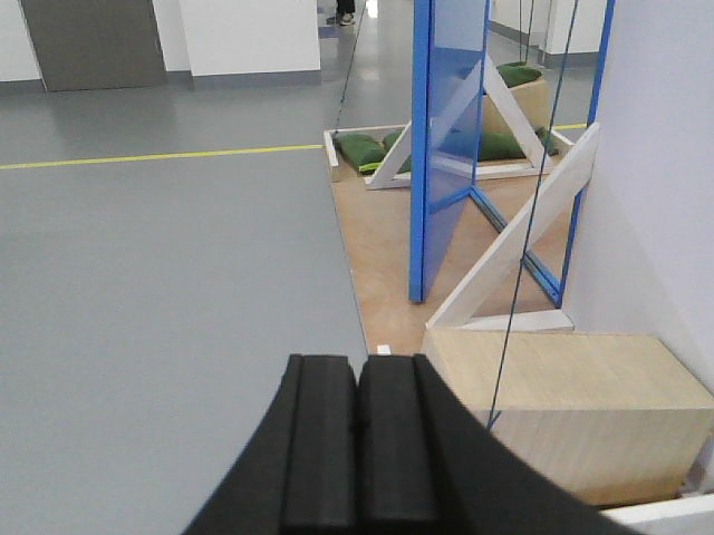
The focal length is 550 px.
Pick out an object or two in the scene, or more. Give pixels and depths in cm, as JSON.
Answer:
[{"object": "white brace", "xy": [513, 233], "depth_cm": 141.7}, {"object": "plywood platform", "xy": [382, 249], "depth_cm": 200.9}]

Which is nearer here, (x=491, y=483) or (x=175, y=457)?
(x=491, y=483)

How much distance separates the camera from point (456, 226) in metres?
2.138

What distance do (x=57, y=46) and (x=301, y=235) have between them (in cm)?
330.8

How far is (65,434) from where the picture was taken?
1.319m

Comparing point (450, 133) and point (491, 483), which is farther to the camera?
point (450, 133)

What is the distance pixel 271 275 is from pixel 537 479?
1.848 metres

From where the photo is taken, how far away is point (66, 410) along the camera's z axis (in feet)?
4.553

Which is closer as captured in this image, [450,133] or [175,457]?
[175,457]

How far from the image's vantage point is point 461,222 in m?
2.175

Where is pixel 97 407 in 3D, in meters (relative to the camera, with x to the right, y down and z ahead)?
(-0.645, 0.393, 1.392)

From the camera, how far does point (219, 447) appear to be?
1267 millimetres

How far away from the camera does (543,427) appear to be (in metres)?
0.941

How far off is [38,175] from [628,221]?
274.4 centimetres

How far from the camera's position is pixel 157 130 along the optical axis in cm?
342.2

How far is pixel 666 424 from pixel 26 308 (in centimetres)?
180.0

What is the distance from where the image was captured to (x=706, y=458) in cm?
103.4

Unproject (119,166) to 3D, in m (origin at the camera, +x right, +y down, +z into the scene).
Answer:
(-1.226, -0.437, 2.889)
